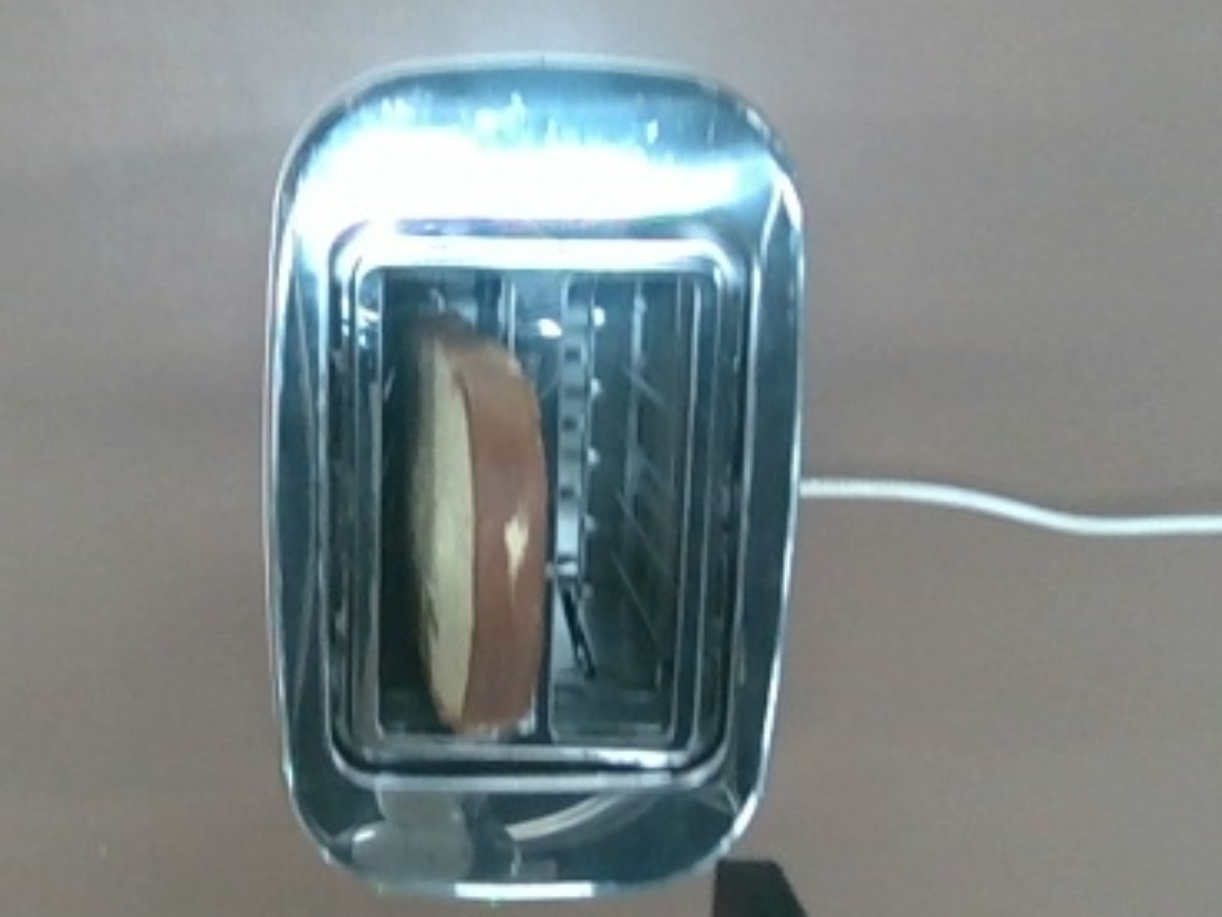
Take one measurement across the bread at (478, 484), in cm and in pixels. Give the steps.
Actual span ≈ 10.5 cm
Edge pixels: (478, 337), (478, 732)
Span in pixels = 732 − 337 = 395 px
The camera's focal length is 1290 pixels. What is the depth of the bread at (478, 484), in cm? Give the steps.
Depth = focal length × actual span / span in pixels = 1290 × 10.5 / 395 = 34.3 cm
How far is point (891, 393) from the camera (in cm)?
54.5
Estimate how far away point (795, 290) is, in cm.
35.9
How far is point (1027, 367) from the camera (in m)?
0.543
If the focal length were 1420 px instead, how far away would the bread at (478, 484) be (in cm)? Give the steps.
Depth = focal length × actual span / span in pixels = 1420 × 10.5 / 395 = 37.7 cm
